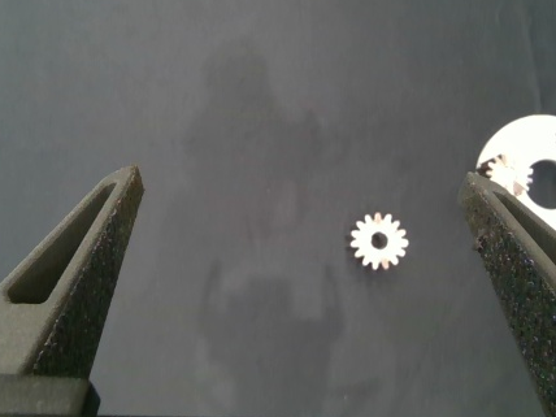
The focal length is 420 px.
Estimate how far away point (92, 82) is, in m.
0.428
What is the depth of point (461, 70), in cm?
43.3
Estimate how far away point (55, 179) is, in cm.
41.2
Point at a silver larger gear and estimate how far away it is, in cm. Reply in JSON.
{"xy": [379, 242], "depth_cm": 39.8}
